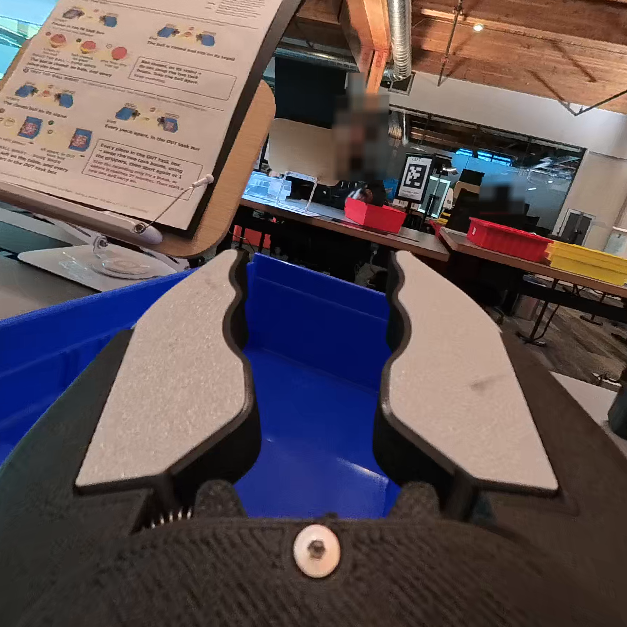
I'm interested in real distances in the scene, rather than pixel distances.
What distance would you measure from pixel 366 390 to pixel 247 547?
1.206 ft

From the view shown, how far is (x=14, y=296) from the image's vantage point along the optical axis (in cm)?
41.5

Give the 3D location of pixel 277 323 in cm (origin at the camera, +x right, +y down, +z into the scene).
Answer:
(-4.0, 0.7, 43.2)

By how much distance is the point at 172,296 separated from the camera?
0.339 ft

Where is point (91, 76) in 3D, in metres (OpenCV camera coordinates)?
(-0.268, -0.288, 0.447)

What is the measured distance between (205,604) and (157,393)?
0.127ft

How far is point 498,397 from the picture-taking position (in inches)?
3.04

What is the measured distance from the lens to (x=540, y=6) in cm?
413.1

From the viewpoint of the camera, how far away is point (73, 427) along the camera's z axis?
0.072 metres

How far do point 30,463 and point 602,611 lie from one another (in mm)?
83

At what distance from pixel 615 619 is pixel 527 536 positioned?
0.011 metres

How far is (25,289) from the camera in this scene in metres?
0.439

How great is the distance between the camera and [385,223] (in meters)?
1.802

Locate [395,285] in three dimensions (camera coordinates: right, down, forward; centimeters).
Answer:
(2.4, -0.9, 11.7)

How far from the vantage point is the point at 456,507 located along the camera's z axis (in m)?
0.069

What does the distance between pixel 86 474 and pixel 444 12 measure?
595.0 centimetres

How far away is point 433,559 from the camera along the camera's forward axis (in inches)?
2.06
